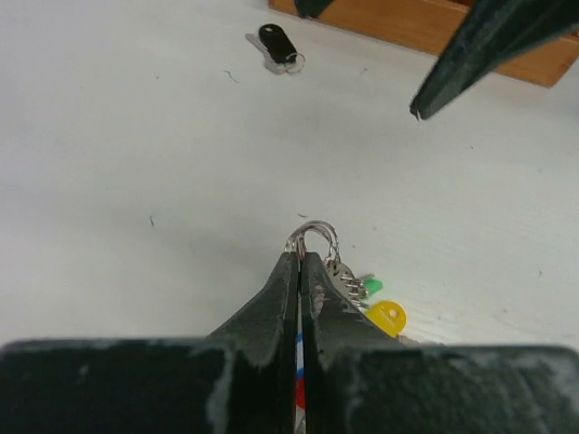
camera range to the black key at (x=277, y=44): 13.8 in.
the black key at (x=277, y=44) / the wooden tray at (x=431, y=5) distance: 5.0 in.
point (x=420, y=205) z-depth: 11.8 in.
